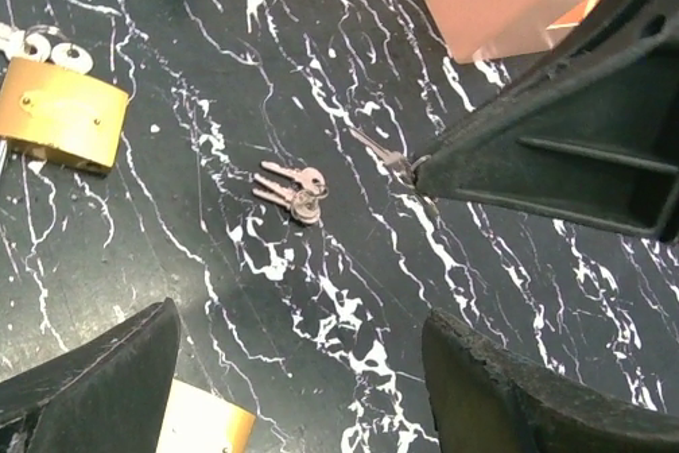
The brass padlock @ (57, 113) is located 17.6 cm from the end effector's fingertips.
